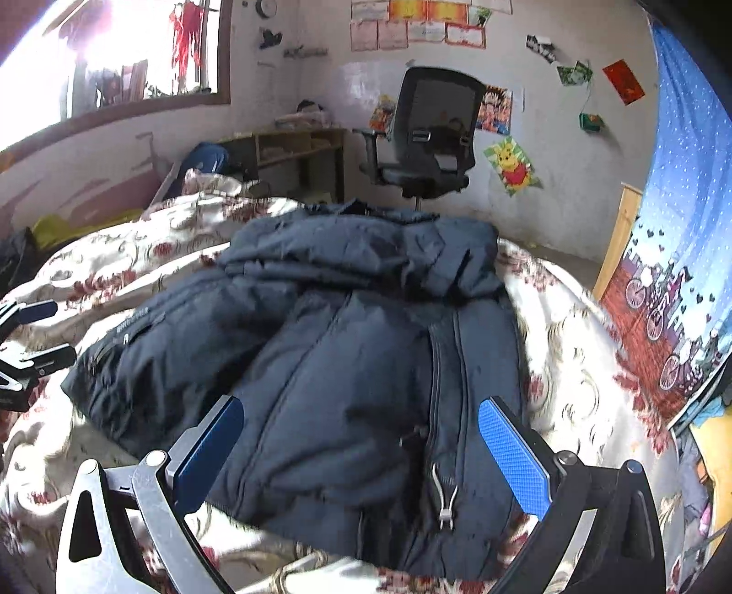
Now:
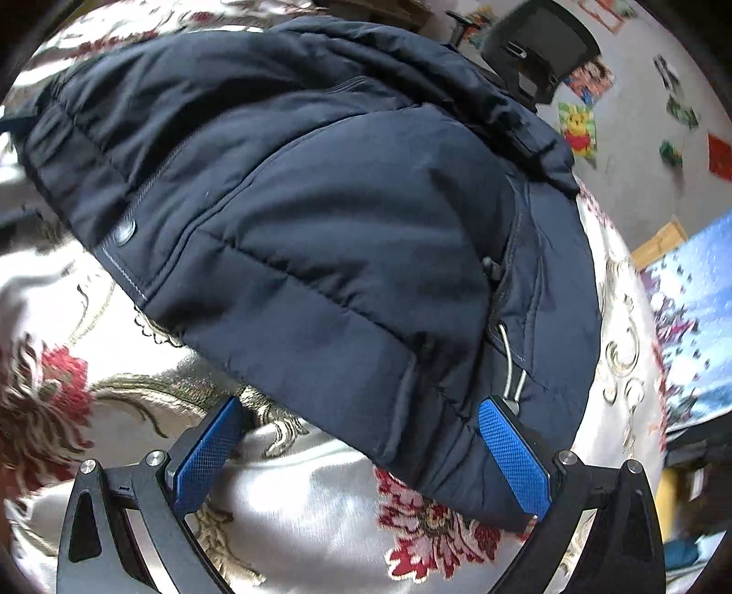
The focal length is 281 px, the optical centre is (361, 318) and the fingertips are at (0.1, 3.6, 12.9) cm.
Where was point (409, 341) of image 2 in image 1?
[357, 509]
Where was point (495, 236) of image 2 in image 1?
[418, 407]
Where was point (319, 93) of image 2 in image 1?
[276, 342]
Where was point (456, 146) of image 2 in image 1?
[365, 368]
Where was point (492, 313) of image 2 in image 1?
[426, 461]
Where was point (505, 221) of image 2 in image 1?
[424, 388]
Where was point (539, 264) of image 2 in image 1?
[465, 399]
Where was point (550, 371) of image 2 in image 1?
[477, 479]
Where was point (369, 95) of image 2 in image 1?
[310, 317]
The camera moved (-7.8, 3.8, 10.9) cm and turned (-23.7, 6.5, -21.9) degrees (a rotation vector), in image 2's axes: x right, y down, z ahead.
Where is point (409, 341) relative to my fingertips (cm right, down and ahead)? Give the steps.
In image 1: (357, 509)
Lens distortion: too large to triangulate
Depth by eye ≈ 9.3 cm
Right of the camera = (x - centre x) * depth / focal length = (409 - 361) * 9.3 / 281 = 1.6 cm
Down from the camera = (y - centre y) * depth / focal length = (341 - 318) * 9.3 / 281 = 0.8 cm
Offset = (right, down, depth) - fingertips = (1.6, 0.8, 9.3) - (0.1, 3.6, 12.9) = (1.5, -2.8, -3.6) cm
Between the fingers? no
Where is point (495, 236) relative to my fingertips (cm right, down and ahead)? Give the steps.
In image 1: (418, 407)
Lens distortion: too large to triangulate
Depth by eye ≈ 15.0 cm
Right of the camera ≈ 8.1 cm
Down from the camera ≈ -4.9 cm
Offset = (right, down, depth) - fingertips = (8.1, -4.9, 15.0) - (0.1, 3.6, 12.9) = (8.0, -8.5, 2.1) cm
Between the fingers? no
